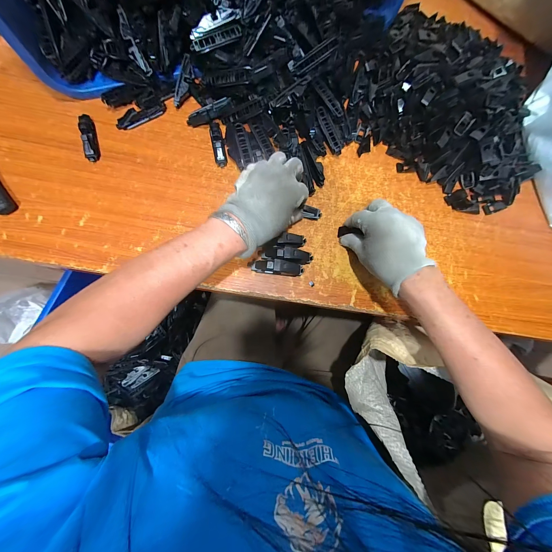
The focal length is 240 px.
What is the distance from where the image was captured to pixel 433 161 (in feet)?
1.33

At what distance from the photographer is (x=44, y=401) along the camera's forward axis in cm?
16.8

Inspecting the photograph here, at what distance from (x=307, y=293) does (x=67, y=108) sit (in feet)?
1.59

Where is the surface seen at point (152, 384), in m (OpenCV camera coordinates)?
(-0.344, 0.303, 0.667)

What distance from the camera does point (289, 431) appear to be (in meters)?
0.28

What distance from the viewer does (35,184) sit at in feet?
1.17

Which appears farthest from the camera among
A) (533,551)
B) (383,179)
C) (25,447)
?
(383,179)

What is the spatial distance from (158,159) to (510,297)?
24.22 inches

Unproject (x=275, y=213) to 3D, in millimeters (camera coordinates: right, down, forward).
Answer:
(0, -76, 292)

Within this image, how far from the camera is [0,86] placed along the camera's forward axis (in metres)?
0.38

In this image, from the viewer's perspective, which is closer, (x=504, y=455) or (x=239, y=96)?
(x=504, y=455)

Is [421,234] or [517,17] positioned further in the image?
[517,17]

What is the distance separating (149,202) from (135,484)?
1.116 ft

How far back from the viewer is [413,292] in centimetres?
28.7

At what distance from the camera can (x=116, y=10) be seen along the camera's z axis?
336mm

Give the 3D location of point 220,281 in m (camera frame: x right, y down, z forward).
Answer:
(-0.083, 0.008, 0.355)

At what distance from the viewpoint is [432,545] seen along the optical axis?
0.19 m

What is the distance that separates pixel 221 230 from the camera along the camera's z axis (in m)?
0.28

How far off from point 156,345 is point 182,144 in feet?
1.74

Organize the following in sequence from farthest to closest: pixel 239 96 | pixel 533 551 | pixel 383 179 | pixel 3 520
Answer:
pixel 383 179
pixel 239 96
pixel 533 551
pixel 3 520

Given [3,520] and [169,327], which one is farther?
[169,327]

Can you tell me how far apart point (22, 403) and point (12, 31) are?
43.3cm
